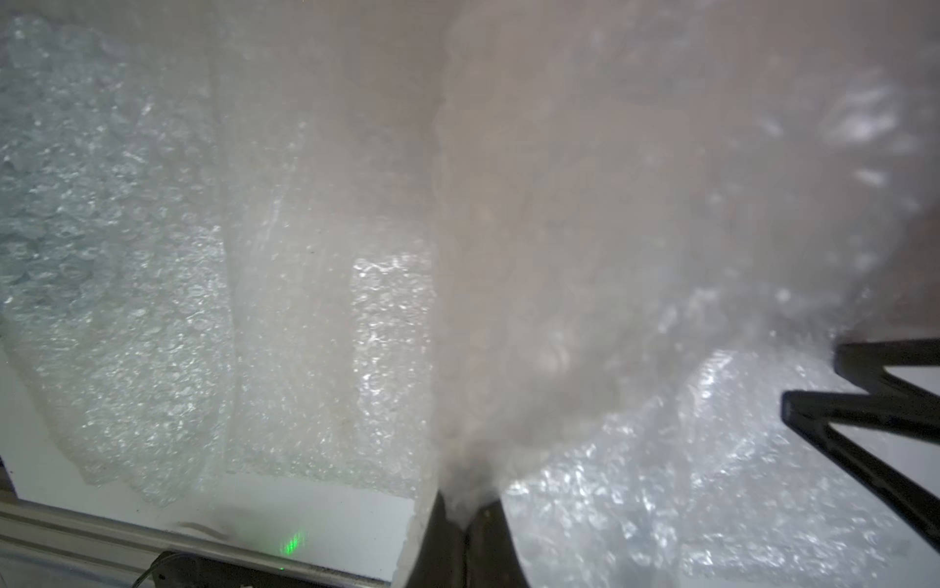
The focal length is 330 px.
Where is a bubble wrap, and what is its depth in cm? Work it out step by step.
Location: (115, 284)
Edges: (116, 41), (116, 479)
Apparent size = 479 - 41 = 438 px
Actual size ~ 29.0 cm
Distance = focal length * actual size / apparent size = 330 * 29.0 / 438 = 21.8 cm
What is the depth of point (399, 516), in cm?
23.1
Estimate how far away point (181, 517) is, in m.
0.262
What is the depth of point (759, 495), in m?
0.183
